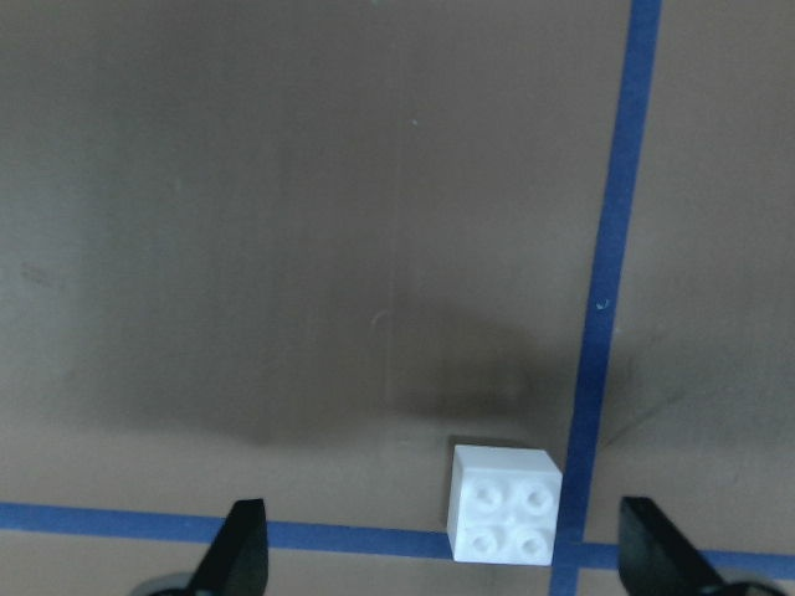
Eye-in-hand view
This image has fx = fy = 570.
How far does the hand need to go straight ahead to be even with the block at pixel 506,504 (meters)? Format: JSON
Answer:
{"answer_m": 0.020}
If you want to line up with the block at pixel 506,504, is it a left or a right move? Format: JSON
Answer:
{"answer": "right"}
